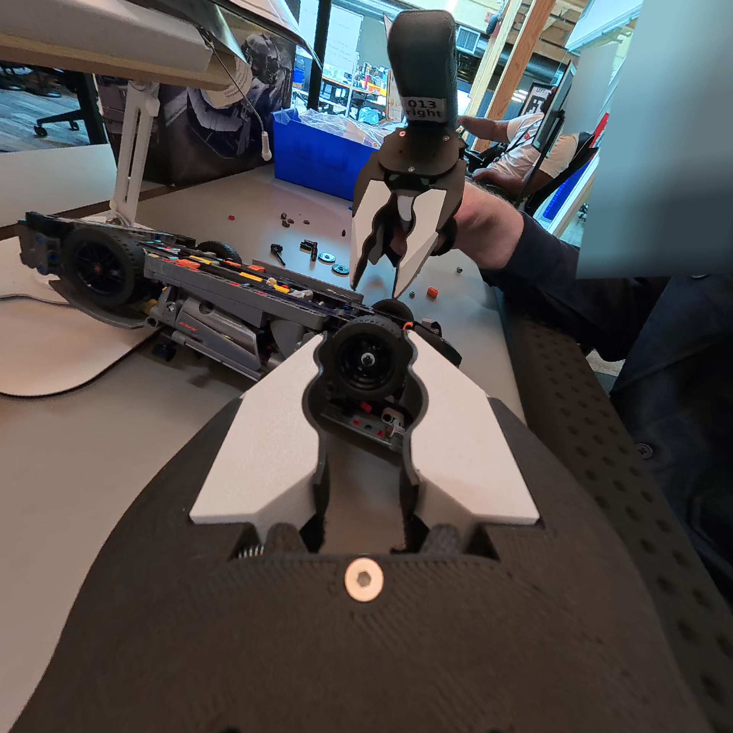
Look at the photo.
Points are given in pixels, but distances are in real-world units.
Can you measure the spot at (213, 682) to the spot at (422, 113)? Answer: 0.348 metres.
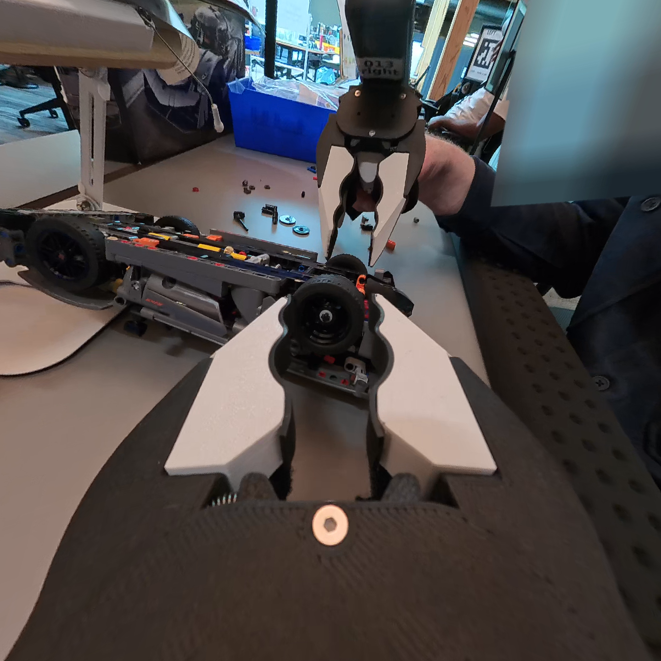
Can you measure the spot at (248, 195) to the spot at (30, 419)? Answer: 0.387 metres.
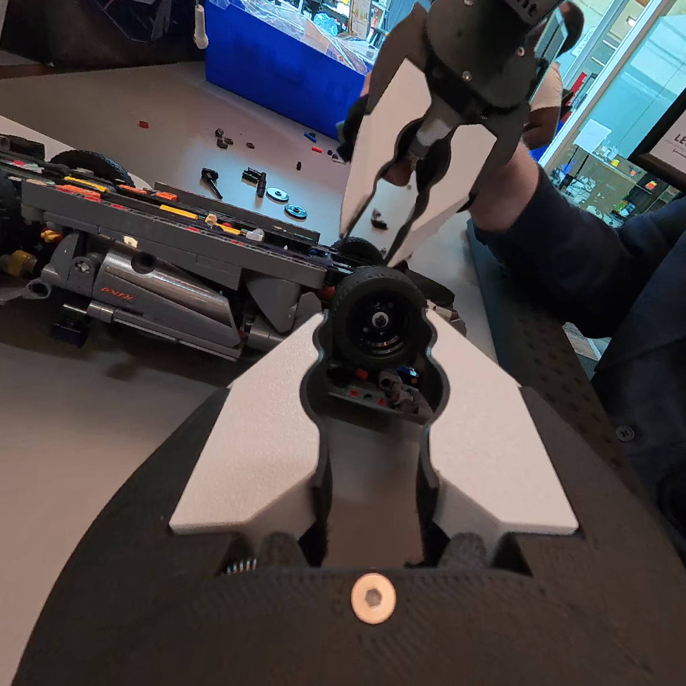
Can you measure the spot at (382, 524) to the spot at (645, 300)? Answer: 0.312 metres.
